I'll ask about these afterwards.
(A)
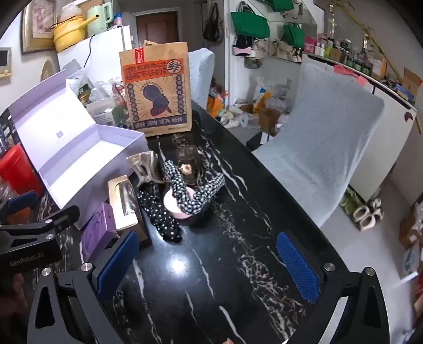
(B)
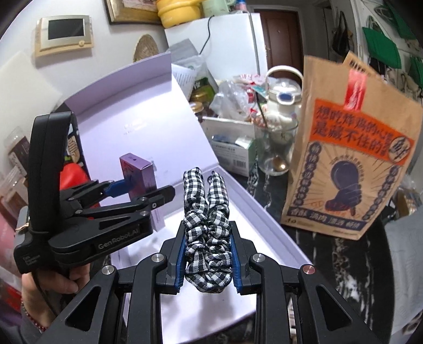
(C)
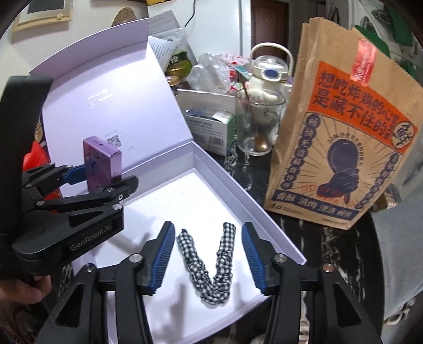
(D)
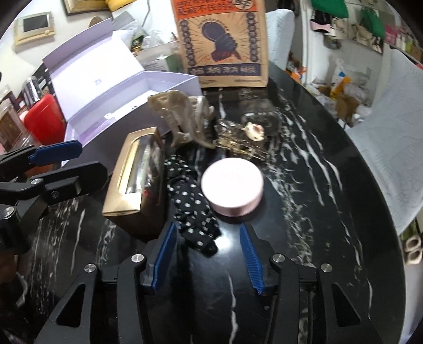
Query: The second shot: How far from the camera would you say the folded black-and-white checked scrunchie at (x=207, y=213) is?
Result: 104 millimeters
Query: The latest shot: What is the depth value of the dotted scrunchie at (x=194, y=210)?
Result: 119 millimeters
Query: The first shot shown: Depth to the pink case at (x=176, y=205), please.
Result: 231 millimeters
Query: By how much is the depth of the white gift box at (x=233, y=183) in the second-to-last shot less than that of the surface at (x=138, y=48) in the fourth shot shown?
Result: 246 millimeters
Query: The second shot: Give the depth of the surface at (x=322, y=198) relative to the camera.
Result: 178 millimeters
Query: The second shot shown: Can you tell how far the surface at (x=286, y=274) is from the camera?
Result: 61 millimeters
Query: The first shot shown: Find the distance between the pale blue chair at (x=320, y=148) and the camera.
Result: 610 millimeters
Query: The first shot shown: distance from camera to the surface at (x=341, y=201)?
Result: 1066 millimeters
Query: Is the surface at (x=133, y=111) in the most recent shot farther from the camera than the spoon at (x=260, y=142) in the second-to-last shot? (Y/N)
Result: N
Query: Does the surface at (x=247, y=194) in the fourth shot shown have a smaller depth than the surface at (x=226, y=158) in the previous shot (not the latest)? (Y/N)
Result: Y
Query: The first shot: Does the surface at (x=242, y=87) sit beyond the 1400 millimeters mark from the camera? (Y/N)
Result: Y
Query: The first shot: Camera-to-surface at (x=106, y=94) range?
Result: 463 millimeters
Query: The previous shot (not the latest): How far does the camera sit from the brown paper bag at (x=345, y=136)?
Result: 116 millimeters
